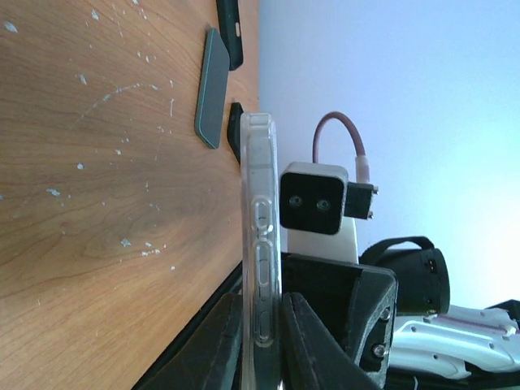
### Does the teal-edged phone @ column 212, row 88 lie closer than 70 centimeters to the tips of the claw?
Yes

